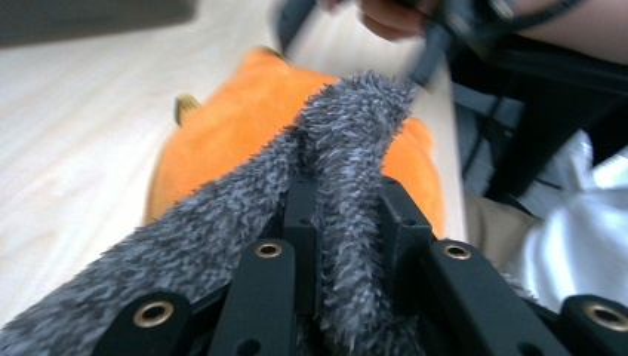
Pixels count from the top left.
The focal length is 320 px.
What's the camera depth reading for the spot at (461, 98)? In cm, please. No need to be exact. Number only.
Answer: 144
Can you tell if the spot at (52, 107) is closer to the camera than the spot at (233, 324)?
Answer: No.
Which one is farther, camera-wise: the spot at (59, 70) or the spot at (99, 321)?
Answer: spot at (59, 70)
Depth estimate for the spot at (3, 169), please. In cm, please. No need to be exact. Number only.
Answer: 19
